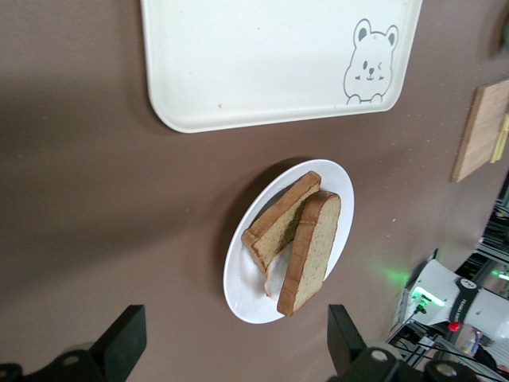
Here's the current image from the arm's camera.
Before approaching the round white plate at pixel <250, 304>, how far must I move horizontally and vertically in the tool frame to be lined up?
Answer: Shift 0.1in right and 3.5in down.
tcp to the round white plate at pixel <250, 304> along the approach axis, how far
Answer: I'd say 8.0in.
